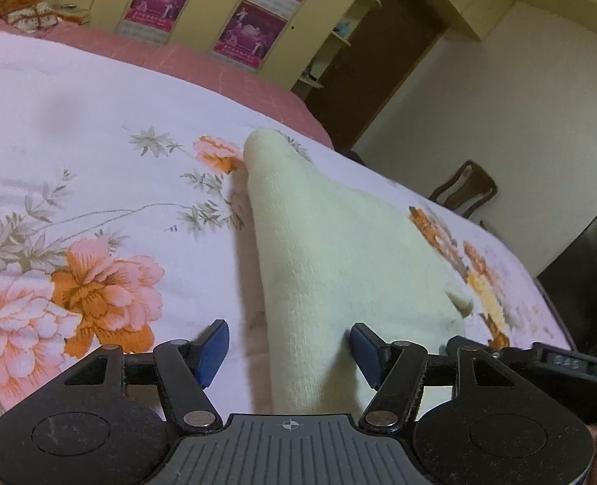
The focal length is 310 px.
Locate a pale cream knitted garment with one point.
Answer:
(332, 250)

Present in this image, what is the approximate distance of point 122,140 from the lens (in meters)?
0.214

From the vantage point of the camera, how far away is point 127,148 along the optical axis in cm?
21.3

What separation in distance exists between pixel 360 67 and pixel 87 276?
326.4 cm

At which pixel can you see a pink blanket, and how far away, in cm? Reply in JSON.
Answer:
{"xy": [216, 74], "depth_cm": 129.7}

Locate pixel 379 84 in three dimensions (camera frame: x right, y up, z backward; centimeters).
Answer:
(87.1, 170.8, -295.8)

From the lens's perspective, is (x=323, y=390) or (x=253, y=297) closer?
(x=323, y=390)

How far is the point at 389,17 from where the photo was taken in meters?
2.373

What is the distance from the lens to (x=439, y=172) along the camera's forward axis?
2.576m

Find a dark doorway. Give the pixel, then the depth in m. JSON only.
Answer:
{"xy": [377, 67], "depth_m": 2.792}

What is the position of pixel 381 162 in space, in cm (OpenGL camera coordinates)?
(90.0, 86.5, -320.6)

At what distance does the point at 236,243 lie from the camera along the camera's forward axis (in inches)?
8.55

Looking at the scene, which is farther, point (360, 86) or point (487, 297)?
point (360, 86)

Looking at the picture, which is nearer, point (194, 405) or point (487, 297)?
point (194, 405)

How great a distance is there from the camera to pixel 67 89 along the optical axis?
204 millimetres

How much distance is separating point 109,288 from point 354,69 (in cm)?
324.0

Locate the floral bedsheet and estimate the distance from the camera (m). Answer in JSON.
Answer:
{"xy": [82, 199], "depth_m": 0.159}

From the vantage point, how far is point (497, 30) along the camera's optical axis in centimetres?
211.9

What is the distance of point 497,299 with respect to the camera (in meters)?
0.461

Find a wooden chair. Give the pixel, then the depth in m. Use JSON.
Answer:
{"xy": [468, 192], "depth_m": 2.251}

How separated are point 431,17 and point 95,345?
3703 mm

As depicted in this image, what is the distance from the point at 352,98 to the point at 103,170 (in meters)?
3.269
